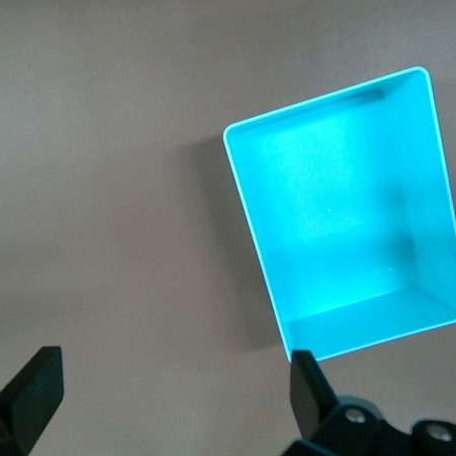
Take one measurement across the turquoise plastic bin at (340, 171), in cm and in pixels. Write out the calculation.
Real size ≈ 25.5 cm
Edge pixels: (256, 245), (449, 190)
Size in pixels = √((449 − 256)² + (245 − 190)²) = 201 px
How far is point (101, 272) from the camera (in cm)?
58.3
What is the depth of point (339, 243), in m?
0.573
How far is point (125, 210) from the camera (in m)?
0.564
